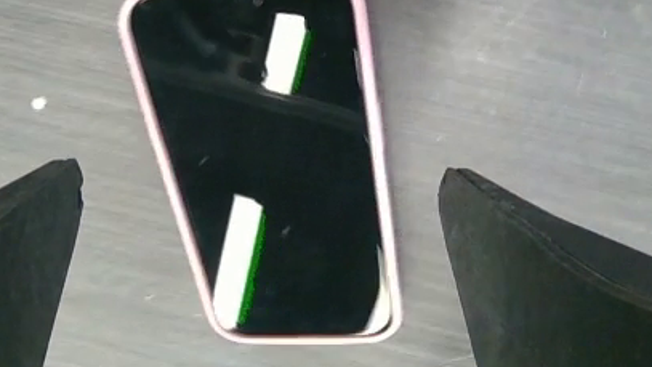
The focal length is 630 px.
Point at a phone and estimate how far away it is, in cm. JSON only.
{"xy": [250, 55], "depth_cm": 19.2}
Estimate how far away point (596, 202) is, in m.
0.211
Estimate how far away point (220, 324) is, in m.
0.249
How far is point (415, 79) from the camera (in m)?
0.199
